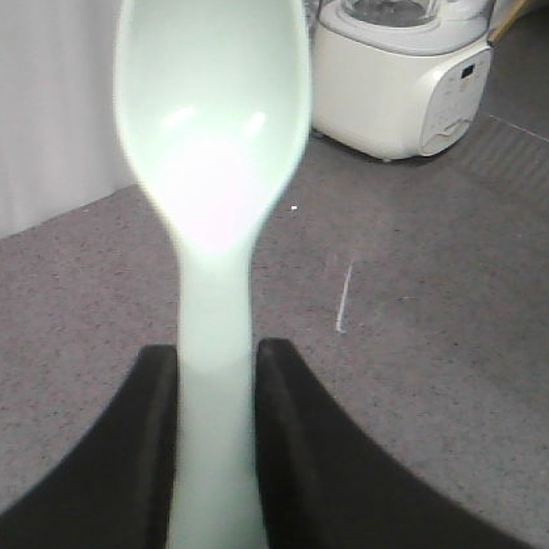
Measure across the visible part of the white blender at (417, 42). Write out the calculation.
True size: about 22.1 cm
Edges: (319, 25), (491, 55)
Apparent size = sqrt((491 - 319)^2 + (55 - 25)^2) = 175 px
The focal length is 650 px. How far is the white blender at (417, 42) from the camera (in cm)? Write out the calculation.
Distance = focal length * true size / apparent size = 650 * 22.1 / 175 = 82.1 cm
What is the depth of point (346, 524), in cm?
6.5
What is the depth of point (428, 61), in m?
0.78
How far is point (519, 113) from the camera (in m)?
1.01
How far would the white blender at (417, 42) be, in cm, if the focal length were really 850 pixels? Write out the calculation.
Distance = focal length * true size / apparent size = 850 * 22.1 / 175 = 107.3 cm
